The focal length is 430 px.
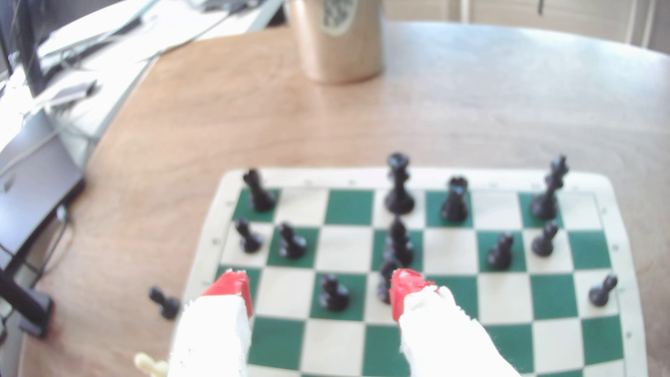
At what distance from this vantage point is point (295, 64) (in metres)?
0.478

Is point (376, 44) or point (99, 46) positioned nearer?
point (376, 44)

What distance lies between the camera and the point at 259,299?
0.287 metres

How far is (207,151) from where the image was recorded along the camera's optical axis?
394mm

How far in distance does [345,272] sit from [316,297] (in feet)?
0.090

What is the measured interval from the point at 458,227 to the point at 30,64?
0.774 meters

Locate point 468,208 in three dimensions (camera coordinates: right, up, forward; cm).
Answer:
(8.9, -0.8, 32.0)

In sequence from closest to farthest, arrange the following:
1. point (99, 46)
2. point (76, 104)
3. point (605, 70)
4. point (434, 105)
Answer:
point (434, 105) → point (605, 70) → point (76, 104) → point (99, 46)

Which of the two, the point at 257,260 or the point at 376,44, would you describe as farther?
the point at 376,44

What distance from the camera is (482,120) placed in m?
0.384

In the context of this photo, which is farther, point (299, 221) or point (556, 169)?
point (299, 221)

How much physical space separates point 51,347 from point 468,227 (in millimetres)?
374

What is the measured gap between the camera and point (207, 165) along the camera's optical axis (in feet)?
1.251

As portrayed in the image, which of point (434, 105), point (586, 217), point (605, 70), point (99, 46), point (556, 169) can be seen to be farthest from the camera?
point (99, 46)

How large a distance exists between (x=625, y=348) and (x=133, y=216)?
1.387ft

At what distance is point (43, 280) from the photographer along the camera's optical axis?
1.016 ft

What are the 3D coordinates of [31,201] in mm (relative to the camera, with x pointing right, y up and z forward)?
(-379, -5, 366)

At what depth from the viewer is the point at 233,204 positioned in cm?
34.6

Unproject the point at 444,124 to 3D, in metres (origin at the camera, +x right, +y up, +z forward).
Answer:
(0.085, 0.067, 0.385)

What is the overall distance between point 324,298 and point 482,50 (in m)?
0.355

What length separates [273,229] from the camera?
32.6cm

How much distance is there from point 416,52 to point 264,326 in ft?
1.150

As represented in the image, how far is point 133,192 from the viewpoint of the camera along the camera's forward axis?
36.9 centimetres
